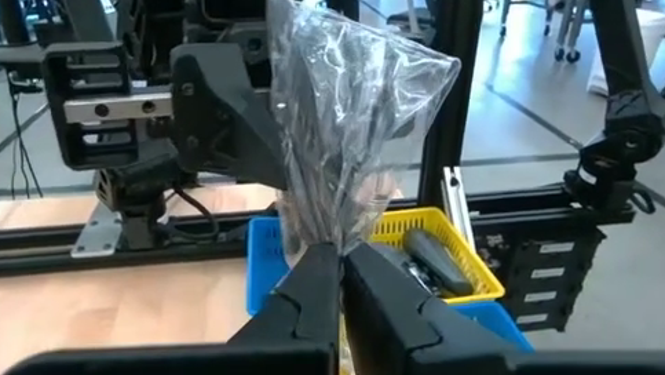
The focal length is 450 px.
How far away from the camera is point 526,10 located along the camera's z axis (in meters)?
5.241

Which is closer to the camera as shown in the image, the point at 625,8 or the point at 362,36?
the point at 362,36

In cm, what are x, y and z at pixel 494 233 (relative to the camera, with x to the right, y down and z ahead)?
(21.0, 6.0, 60.0)

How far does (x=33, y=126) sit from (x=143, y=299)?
328.3 cm

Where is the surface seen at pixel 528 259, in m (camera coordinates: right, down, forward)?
(0.259, 0.096, 0.619)

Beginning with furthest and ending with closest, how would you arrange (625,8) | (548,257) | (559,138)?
(559,138) → (548,257) → (625,8)

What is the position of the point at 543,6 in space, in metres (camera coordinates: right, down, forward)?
(2.340, -2.025, 5.092)

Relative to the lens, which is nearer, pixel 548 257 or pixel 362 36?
pixel 362 36

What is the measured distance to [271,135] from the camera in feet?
0.525

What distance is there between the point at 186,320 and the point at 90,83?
329mm

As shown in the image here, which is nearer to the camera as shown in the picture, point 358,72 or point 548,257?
point 358,72

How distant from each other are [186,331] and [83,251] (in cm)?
18.0

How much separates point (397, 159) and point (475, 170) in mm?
2634

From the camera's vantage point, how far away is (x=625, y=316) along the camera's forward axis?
63.35 inches

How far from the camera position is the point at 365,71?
11.6 cm

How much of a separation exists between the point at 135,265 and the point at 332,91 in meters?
0.492

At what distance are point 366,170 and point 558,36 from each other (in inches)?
207.97

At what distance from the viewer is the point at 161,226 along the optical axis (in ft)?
1.784

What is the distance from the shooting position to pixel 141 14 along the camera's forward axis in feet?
0.925

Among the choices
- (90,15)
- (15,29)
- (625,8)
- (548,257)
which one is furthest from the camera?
(15,29)

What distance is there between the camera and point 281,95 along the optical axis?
0.121m

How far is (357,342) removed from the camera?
0.089 m

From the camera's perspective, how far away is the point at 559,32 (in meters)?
4.526
